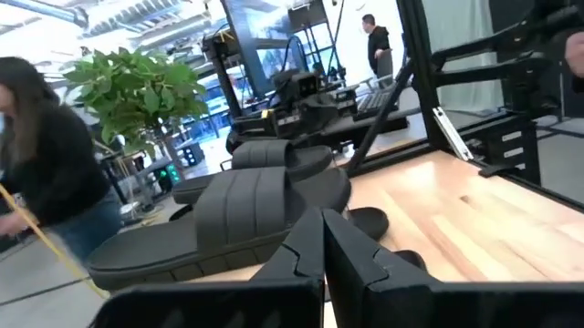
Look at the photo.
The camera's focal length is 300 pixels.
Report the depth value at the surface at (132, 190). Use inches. 181.0 inches
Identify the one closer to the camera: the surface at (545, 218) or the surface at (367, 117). the surface at (545, 218)
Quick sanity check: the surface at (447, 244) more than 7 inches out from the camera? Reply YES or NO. YES
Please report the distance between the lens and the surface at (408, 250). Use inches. 15.1 inches
